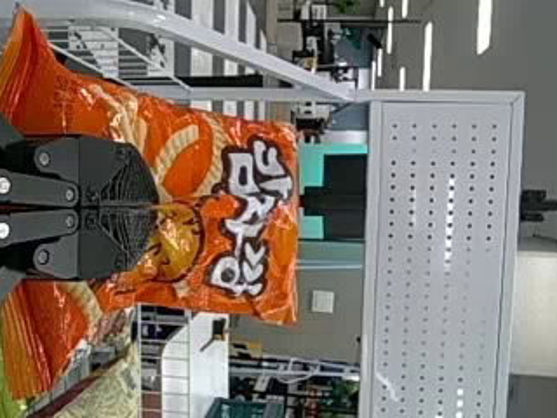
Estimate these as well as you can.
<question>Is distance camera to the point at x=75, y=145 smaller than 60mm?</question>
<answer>No.</answer>
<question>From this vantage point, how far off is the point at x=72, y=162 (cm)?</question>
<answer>About 13.8cm from the camera.</answer>
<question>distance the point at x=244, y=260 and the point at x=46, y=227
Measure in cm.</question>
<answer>Around 12.8cm, point to point.</answer>
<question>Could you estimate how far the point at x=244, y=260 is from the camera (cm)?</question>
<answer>It's roughly 23.8cm from the lens.</answer>
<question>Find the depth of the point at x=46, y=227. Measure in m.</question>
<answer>Maybe 0.125m.</answer>
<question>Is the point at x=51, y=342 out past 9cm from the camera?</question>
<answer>Yes.</answer>
